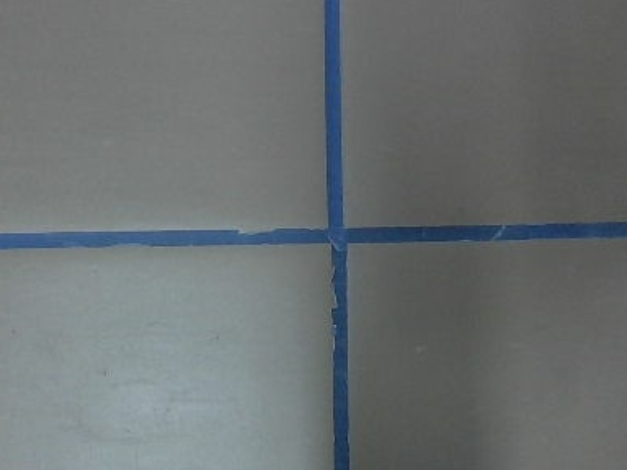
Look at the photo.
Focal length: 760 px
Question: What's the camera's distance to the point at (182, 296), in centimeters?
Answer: 48.4

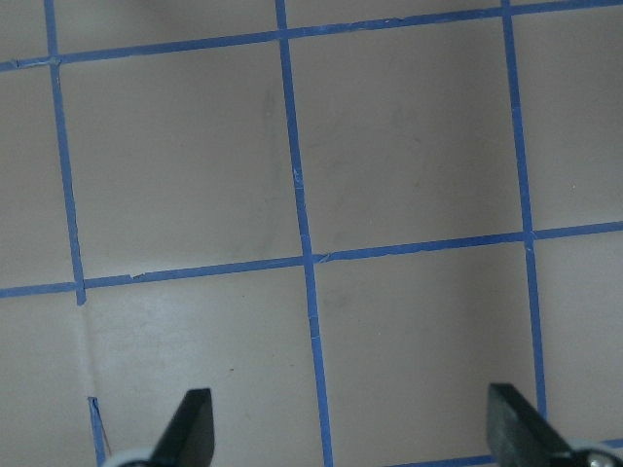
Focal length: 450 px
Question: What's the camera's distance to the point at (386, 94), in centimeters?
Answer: 47.8

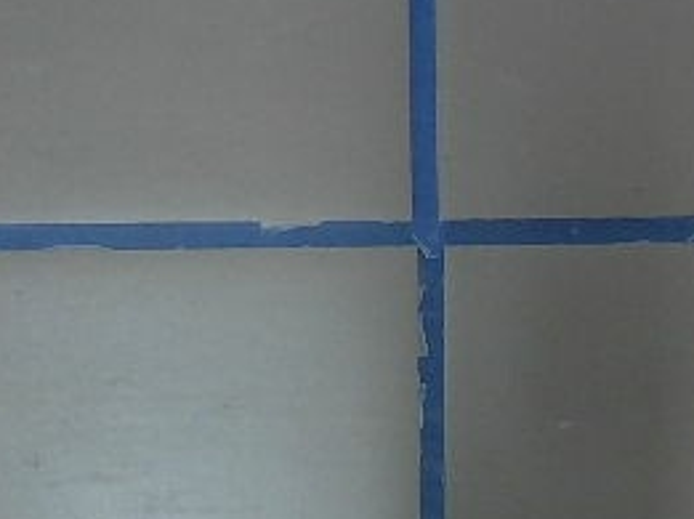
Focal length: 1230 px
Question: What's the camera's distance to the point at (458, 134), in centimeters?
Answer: 47.2

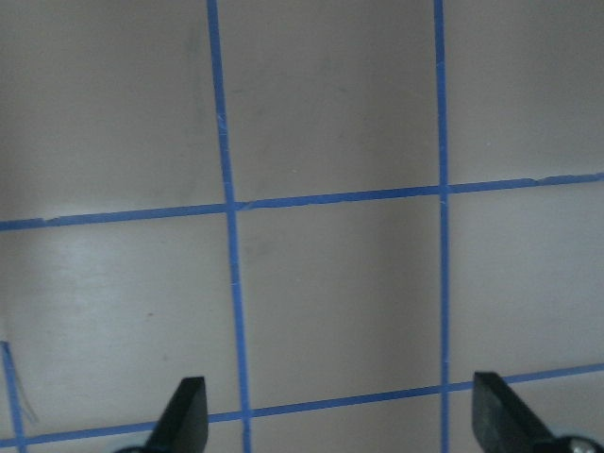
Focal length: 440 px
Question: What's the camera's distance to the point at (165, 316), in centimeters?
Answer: 47.9

